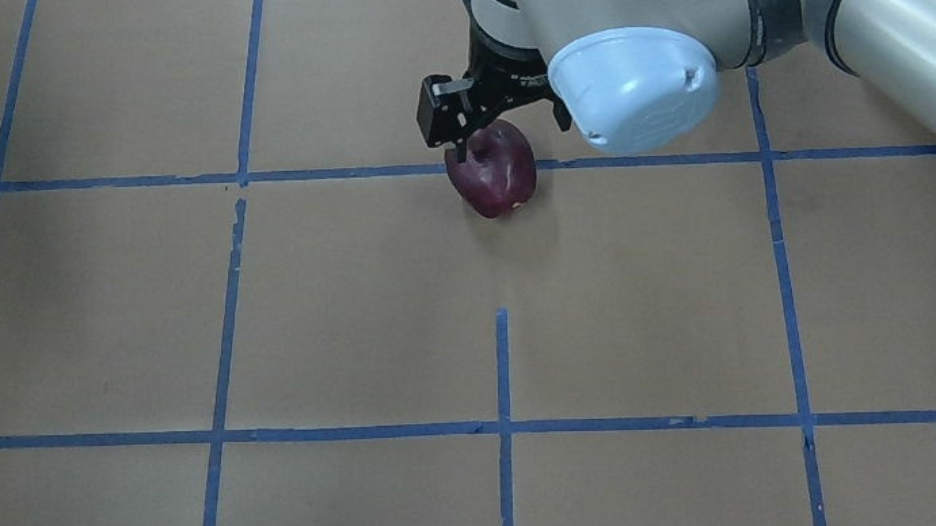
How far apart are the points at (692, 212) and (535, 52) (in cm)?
29.9
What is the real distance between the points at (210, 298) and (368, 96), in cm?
24.1
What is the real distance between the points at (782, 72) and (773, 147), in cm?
8.1
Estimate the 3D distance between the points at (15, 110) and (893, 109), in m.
0.849
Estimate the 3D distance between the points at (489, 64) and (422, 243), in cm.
26.5
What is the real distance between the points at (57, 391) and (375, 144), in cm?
35.2
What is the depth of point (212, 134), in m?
0.913
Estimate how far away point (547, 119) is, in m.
0.901
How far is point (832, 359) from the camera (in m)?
0.796
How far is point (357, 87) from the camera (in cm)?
92.9
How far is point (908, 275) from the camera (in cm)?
82.3
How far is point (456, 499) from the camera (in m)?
0.765
